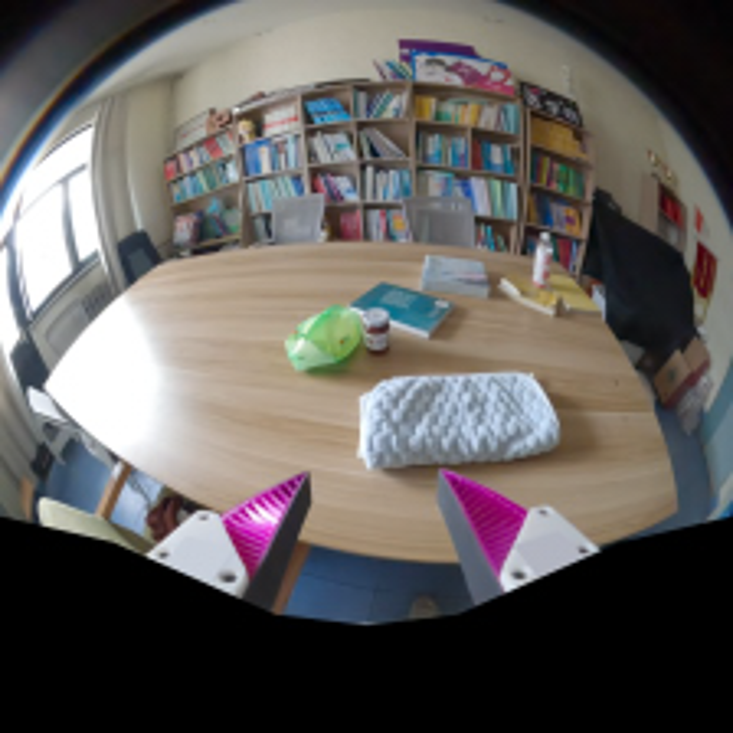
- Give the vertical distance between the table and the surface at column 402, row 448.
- ~1.9 inches
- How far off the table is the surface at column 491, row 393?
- ~1.4 inches
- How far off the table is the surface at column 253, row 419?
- ~0.0 inches
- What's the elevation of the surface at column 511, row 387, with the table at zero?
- ~1.4 inches
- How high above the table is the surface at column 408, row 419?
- ~1.9 inches
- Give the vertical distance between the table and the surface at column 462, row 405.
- ~1.4 inches
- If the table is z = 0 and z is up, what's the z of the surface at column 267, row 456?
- ~0.0 inches
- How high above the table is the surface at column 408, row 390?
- ~2.1 inches
